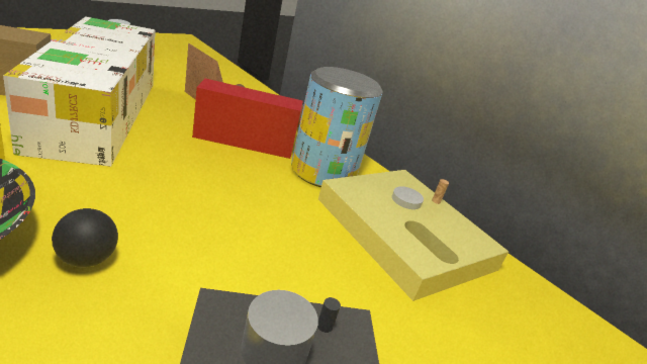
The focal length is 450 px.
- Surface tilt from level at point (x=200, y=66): 90 deg
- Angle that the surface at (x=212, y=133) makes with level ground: 90 deg
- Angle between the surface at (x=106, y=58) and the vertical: 90 deg
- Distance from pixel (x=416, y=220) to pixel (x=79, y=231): 272 millimeters
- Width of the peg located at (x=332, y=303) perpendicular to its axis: 10 millimeters
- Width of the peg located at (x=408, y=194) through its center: 30 millimeters
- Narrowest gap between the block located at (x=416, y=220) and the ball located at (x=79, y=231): 192 millimeters
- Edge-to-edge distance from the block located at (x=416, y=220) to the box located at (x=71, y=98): 197 millimeters
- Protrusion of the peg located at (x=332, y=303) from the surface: 19 millimeters
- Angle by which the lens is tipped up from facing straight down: 61 deg
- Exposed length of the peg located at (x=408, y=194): 7 millimeters
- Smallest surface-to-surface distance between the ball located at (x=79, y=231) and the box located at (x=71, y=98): 108 millimeters
